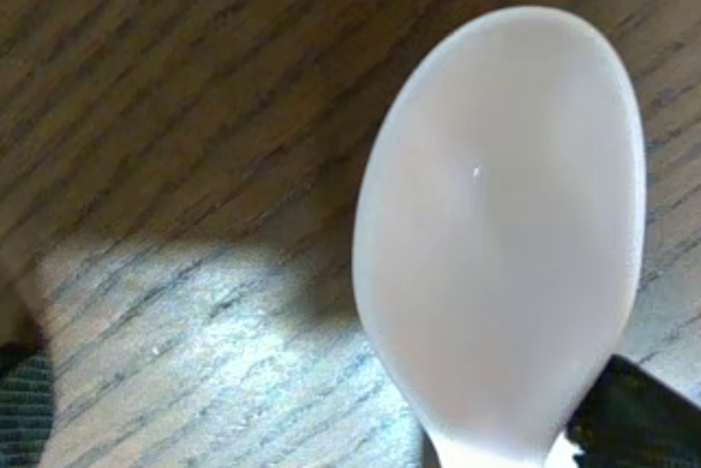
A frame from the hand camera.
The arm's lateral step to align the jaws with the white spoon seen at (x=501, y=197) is 2 cm right.
